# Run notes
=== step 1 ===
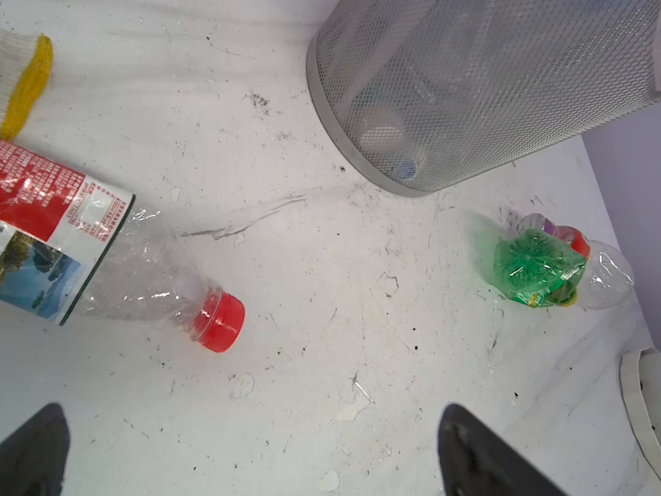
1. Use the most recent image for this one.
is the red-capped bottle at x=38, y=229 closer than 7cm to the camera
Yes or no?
no
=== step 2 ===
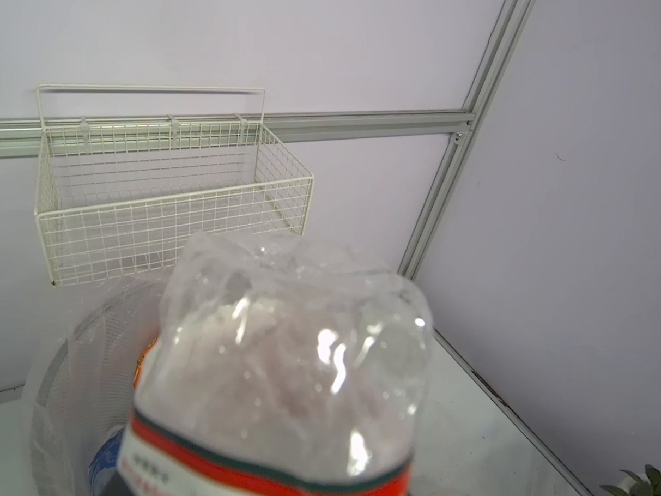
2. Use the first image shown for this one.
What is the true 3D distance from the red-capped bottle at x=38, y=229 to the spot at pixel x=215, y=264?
11.6cm
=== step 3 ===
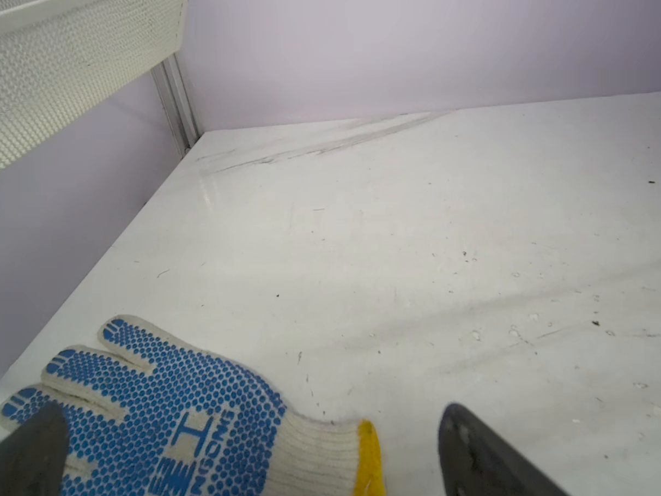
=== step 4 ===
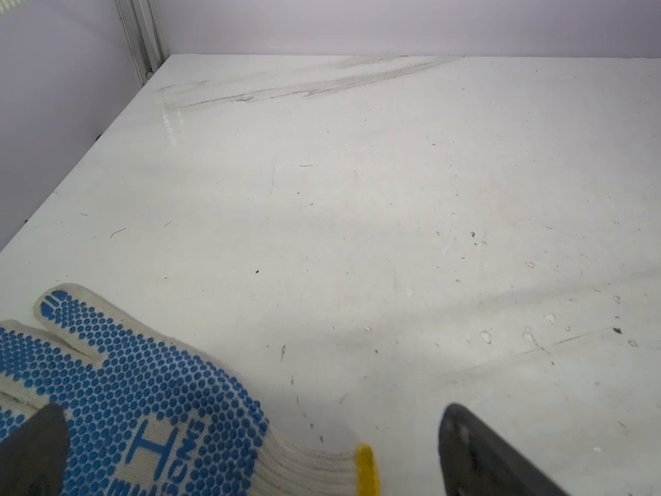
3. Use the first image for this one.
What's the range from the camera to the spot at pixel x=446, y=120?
30.8cm
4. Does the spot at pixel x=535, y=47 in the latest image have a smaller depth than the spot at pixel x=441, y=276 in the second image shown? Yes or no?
yes
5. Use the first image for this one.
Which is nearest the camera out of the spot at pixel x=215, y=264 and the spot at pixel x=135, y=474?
the spot at pixel x=135, y=474
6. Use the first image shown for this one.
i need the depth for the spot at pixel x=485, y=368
40.5cm
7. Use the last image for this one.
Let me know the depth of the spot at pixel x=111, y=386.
16.3cm
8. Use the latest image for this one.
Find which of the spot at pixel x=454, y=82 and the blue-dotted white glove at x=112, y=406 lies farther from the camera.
the spot at pixel x=454, y=82
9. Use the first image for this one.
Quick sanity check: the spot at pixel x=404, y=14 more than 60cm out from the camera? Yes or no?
no
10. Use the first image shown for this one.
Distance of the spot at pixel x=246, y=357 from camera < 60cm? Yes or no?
yes
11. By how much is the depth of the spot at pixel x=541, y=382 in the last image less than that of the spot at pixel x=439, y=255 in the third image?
8.5cm
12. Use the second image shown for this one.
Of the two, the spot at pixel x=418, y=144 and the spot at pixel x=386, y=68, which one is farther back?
the spot at pixel x=418, y=144
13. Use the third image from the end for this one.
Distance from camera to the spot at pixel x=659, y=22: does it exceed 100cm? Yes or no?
no
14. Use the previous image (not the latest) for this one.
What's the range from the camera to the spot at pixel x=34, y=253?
27.8cm
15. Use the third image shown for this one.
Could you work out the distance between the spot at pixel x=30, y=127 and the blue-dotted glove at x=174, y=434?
16.2cm
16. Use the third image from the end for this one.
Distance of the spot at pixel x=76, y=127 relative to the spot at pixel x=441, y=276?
75.8cm
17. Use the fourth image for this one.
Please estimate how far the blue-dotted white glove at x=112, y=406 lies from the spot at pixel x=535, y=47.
45.9cm
